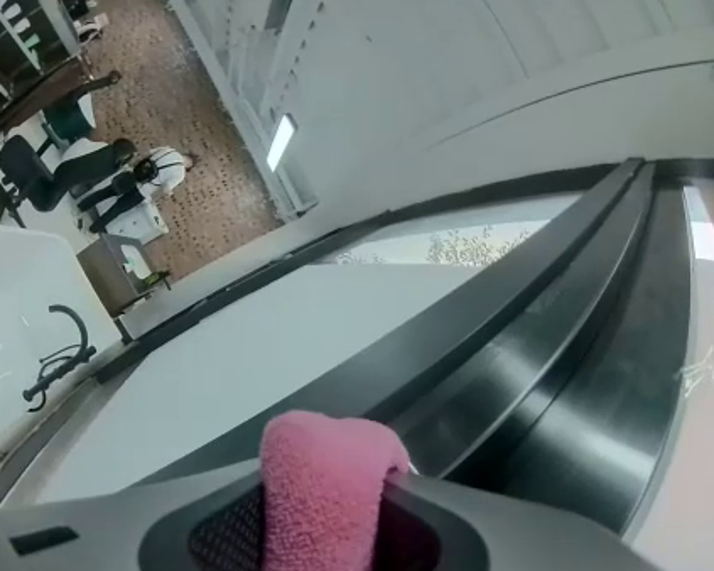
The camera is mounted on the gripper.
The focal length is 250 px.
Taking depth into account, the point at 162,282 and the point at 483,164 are 7 feet apart.
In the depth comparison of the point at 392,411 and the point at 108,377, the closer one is the point at 392,411.
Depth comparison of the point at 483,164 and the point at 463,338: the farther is the point at 483,164.
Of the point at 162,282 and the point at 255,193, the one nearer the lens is the point at 162,282.
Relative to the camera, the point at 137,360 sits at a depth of 4 feet.
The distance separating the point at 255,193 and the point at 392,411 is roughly 14 feet.
